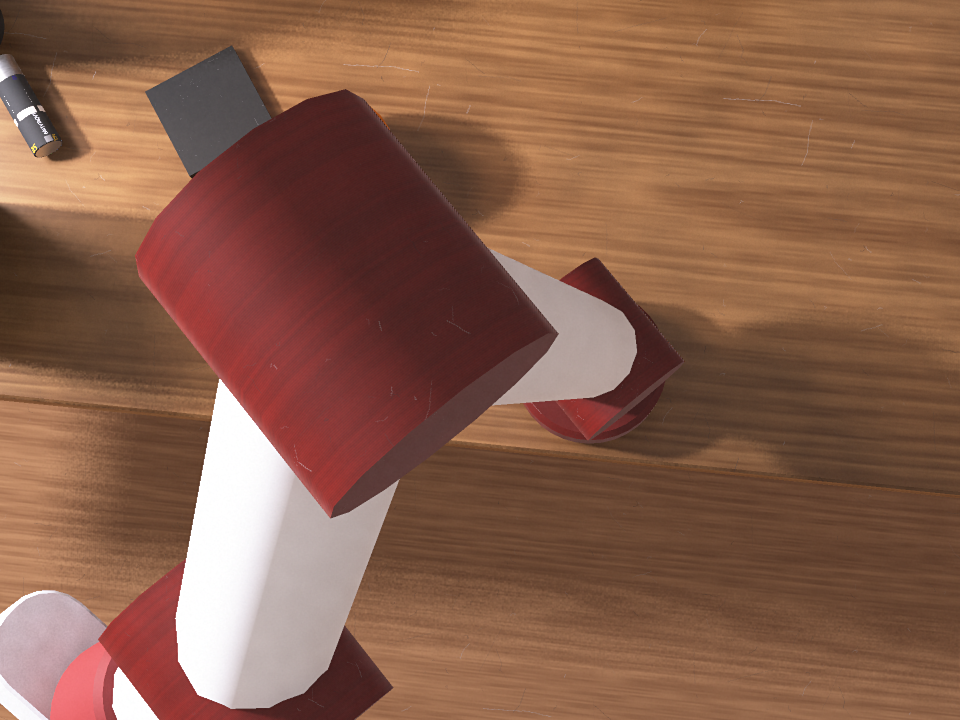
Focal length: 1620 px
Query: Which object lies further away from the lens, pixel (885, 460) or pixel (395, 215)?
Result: Pixel (885, 460)
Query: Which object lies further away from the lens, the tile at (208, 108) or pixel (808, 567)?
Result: Pixel (808, 567)
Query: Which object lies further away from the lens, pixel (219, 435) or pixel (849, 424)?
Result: Pixel (849, 424)
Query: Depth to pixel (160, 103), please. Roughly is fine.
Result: Approximately 108 centimeters
